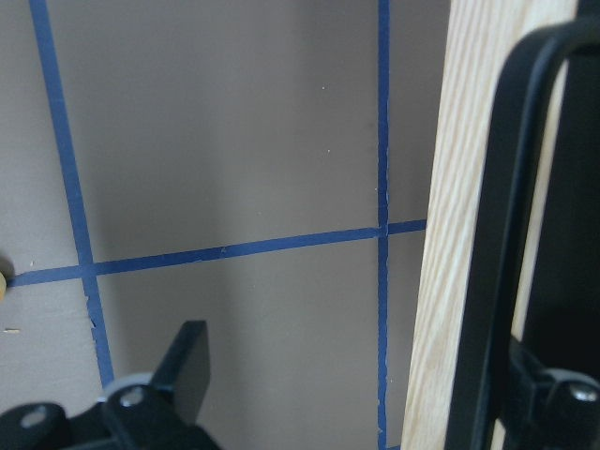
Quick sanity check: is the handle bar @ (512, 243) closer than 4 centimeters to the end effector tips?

No

